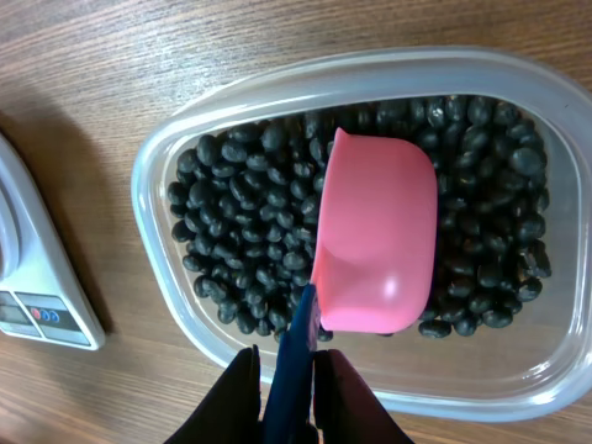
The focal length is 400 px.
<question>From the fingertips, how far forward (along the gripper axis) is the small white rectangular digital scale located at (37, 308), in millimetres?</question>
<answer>207</answer>
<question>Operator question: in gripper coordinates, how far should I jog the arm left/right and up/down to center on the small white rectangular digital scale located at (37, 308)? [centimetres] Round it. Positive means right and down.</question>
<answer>(-22, 14)</answer>
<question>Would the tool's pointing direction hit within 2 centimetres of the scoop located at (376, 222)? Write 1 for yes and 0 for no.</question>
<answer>0</answer>
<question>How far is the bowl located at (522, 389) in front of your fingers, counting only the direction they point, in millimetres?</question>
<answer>20</answer>
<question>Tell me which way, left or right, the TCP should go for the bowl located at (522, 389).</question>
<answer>right</answer>
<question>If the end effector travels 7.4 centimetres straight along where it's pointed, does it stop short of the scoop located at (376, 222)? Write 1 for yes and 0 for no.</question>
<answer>0</answer>
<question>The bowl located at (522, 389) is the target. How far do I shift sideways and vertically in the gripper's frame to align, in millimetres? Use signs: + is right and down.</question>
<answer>(72, 28)</answer>
